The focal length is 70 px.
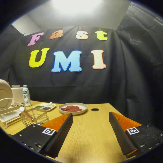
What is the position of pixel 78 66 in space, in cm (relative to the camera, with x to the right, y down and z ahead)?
(-3.7, -19.7, 81.9)

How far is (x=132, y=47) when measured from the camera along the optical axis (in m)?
0.631

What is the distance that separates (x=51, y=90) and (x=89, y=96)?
415 mm

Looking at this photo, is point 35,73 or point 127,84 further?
point 35,73

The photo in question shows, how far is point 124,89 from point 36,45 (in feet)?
4.607

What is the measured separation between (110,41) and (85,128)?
112.1 centimetres

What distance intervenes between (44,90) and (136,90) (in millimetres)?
963

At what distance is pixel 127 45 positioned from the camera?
69.4 cm

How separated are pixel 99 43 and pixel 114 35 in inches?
13.55

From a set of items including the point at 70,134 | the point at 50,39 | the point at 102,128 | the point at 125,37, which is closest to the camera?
the point at 70,134

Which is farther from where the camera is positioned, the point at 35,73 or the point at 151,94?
the point at 35,73

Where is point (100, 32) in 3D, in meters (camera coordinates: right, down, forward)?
(0.252, -0.877, 0.886)

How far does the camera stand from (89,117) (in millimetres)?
342

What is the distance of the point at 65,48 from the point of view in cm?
85.4

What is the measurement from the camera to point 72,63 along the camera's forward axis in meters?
0.824

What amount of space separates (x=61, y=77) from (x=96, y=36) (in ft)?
2.657

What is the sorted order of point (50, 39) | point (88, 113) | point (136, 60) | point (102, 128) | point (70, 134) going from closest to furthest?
1. point (70, 134)
2. point (102, 128)
3. point (88, 113)
4. point (136, 60)
5. point (50, 39)

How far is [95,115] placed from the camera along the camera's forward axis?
14.26 inches

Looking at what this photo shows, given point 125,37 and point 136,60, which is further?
point 125,37

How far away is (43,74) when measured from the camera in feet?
2.572

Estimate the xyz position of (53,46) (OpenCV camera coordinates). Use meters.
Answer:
(-0.392, -0.538, 0.857)

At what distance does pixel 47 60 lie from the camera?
0.817 metres

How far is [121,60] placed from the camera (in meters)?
0.786
